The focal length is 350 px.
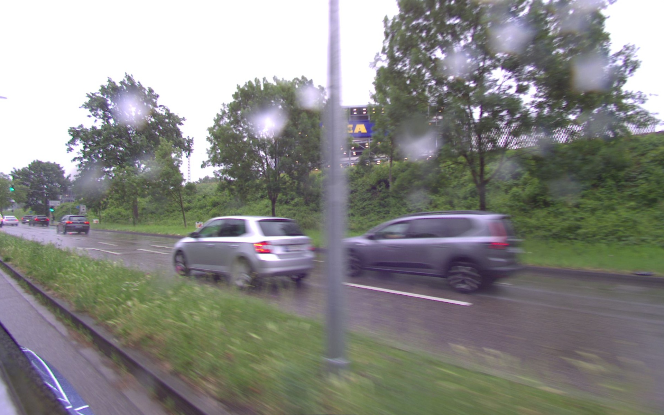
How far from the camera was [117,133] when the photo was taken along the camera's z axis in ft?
154

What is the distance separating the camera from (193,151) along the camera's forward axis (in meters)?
60.8

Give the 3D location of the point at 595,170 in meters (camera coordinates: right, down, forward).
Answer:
(9.43, -1.22, 12.09)

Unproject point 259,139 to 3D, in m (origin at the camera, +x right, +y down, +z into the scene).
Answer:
(-4.64, -4.53, 23.90)

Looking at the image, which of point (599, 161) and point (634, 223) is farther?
point (634, 223)

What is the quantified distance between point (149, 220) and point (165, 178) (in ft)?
60.0

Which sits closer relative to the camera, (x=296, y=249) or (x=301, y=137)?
(x=296, y=249)

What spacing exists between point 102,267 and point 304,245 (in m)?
5.00

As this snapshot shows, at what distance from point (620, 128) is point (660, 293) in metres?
11.3

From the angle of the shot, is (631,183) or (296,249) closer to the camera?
(296,249)

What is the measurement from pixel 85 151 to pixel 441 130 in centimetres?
5251

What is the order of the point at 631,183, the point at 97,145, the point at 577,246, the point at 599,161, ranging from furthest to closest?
1. the point at 97,145
2. the point at 631,183
3. the point at 599,161
4. the point at 577,246

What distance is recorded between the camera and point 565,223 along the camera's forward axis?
20.1 ft

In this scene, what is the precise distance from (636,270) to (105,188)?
158 ft

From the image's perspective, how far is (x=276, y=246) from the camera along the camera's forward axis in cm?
617

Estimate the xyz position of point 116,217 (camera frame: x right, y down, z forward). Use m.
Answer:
(-35.89, 1.78, 58.86)

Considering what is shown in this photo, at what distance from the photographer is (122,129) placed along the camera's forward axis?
155 feet

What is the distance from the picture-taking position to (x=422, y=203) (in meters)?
24.8

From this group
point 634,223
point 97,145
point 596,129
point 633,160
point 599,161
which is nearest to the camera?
point 633,160

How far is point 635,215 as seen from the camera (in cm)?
1491

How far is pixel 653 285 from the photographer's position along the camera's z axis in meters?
8.81

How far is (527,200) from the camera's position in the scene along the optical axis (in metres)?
19.8

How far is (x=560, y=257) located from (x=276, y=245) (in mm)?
4902
